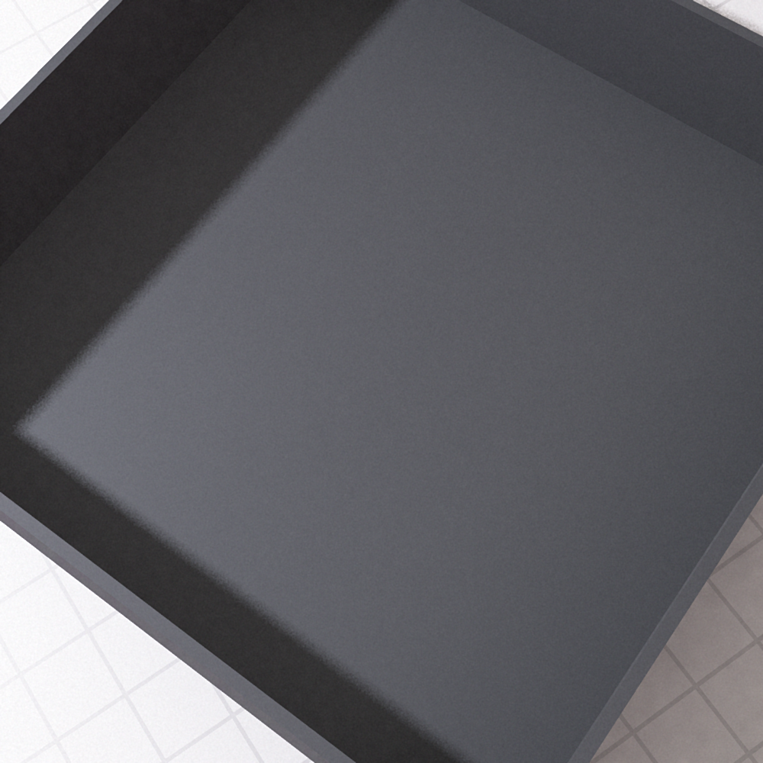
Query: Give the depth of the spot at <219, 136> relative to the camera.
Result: 38.1cm
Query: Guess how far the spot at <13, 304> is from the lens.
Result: 36.1cm
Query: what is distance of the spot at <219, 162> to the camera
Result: 37.7cm
